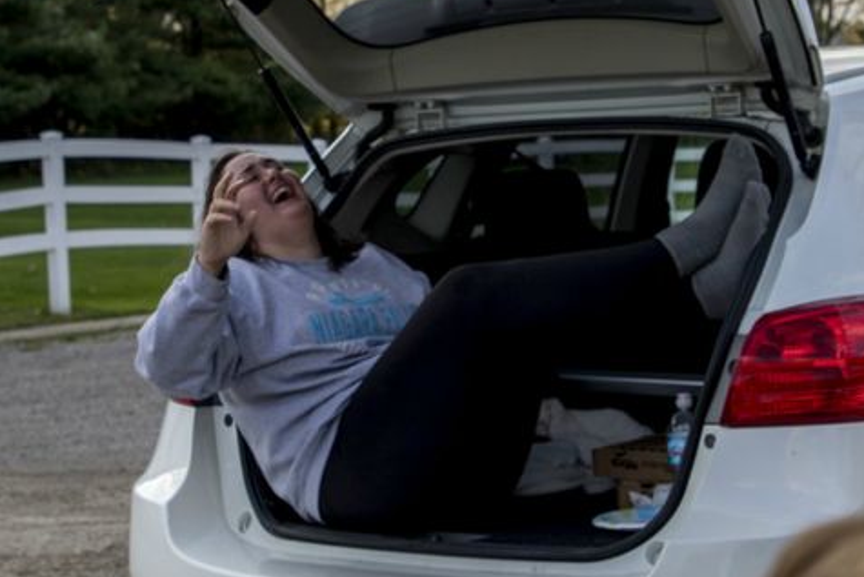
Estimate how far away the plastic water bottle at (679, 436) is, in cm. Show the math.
Edges: (688, 393), (672, 467)
Real size ≈ 18.0 cm
Size in pixels = √((688 - 672)² + (467 - 393)²) = 76 px
Focal length ≈ 1810 px
Depth = focal length · real size / size in pixels = 1810 · 18.0 / 76 = 428.7 cm
